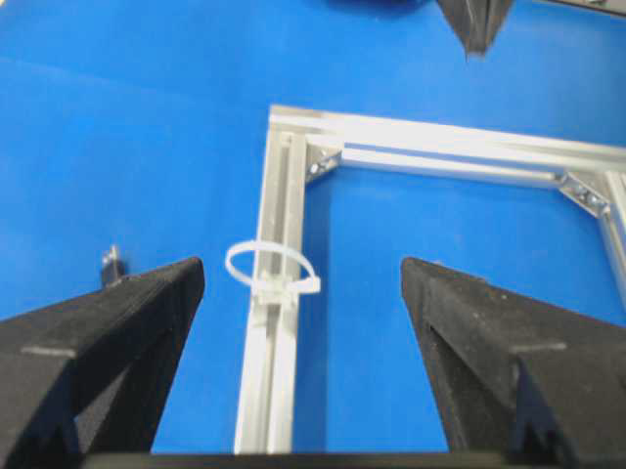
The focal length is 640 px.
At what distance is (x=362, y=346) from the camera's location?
404 millimetres

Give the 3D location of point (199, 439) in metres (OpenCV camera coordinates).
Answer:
(-0.061, 0.109, 0.353)

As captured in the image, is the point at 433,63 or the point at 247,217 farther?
the point at 433,63

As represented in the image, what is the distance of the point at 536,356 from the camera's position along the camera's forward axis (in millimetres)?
88

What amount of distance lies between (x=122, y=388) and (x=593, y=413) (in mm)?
86

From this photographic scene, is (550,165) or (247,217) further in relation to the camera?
(550,165)

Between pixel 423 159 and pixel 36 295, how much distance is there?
294 mm

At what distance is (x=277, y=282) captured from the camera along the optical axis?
0.38 meters

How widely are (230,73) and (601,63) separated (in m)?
0.36

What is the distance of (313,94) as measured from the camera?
1.781 feet

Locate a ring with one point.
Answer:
[271,269]

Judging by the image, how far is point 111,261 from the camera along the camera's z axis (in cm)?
40.8

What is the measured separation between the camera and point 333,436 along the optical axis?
1.200 feet

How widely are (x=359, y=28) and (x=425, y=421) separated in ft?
1.27

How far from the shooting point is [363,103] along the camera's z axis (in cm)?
54.4

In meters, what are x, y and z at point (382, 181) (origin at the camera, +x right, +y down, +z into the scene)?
(0.057, -0.048, 0.494)

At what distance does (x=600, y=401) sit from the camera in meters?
0.08
